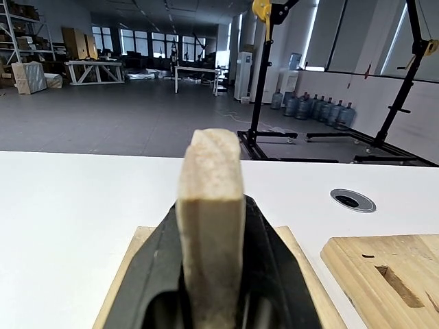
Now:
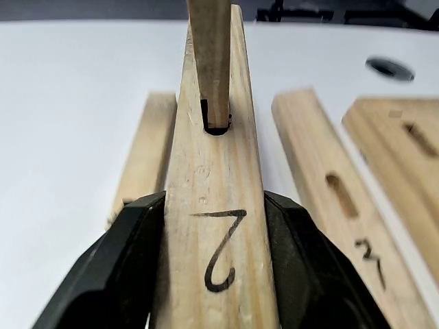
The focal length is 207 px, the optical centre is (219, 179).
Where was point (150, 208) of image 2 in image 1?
on the gripper
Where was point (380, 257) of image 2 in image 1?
out of view
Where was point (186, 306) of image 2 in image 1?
out of view
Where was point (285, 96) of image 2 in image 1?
hidden
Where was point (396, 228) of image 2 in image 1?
out of view
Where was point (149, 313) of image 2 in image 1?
out of view
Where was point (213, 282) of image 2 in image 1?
out of view
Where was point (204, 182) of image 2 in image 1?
out of view
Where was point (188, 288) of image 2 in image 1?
out of view
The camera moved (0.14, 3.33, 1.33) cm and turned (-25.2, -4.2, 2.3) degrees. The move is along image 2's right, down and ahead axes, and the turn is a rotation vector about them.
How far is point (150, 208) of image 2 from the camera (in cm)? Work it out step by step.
Same point in image 1: it moves with the camera, so can't triangulate
Estimated depth ≈ 7.5 cm
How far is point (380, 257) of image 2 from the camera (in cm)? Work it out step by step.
Same point in image 1: out of view, so can't triangulate
Estimated depth ≈ 10.8 cm
